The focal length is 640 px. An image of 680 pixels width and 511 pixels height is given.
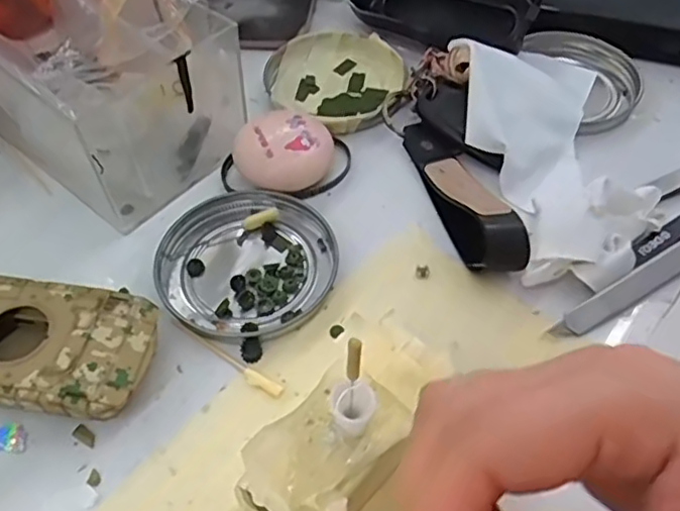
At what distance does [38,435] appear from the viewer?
0.25 meters

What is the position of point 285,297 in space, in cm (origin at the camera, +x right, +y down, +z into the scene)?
(-2.4, 1.8, 28.2)

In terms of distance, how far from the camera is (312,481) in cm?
20.1

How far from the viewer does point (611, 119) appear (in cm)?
34.3

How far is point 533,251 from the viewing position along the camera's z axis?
27.5 centimetres

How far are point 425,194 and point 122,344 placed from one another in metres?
0.16

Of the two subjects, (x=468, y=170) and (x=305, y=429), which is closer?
(x=305, y=429)

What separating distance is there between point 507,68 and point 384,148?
79 millimetres

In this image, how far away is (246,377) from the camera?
258mm

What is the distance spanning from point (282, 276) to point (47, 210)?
12.5cm

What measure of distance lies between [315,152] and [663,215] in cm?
16.6

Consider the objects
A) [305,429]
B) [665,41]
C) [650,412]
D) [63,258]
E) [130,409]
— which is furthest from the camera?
[665,41]

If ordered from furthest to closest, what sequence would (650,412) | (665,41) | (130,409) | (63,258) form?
(665,41), (63,258), (130,409), (650,412)

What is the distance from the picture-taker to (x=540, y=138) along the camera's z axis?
12.82 inches

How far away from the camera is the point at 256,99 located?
14.32 inches

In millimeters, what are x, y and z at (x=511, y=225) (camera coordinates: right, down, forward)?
(73, -13, 275)

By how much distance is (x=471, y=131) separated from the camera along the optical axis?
0.32 meters

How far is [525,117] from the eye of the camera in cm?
33.0

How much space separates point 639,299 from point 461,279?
0.08 metres

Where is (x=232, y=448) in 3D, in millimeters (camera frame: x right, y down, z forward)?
(-41, 73, 243)

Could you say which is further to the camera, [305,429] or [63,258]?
[63,258]

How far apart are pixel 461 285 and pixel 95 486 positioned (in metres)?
0.17
